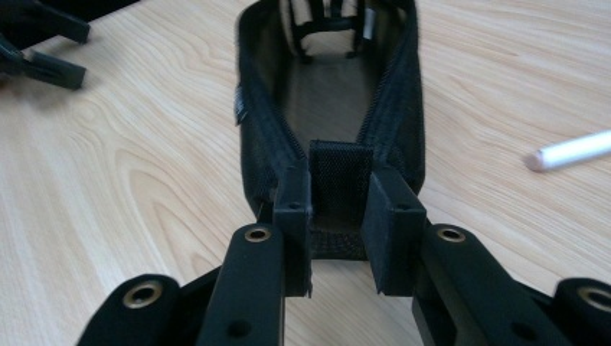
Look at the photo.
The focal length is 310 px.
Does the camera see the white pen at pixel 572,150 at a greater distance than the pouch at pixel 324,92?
no
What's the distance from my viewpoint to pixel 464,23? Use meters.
roughly 0.292 meters
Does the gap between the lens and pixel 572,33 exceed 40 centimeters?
no
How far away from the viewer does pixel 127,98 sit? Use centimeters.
roughly 27.6 centimeters
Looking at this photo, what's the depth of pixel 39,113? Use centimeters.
roughly 27.9 centimeters
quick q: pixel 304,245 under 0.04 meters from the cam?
no
